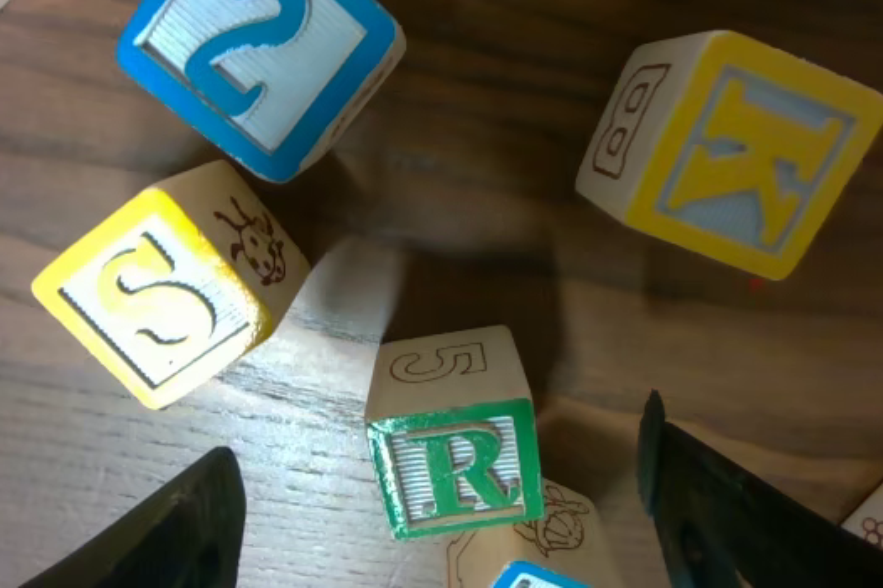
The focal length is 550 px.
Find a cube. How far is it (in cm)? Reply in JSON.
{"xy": [737, 128], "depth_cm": 7.8}
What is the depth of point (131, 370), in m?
0.09
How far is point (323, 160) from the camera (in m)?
0.11
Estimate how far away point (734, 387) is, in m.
0.13
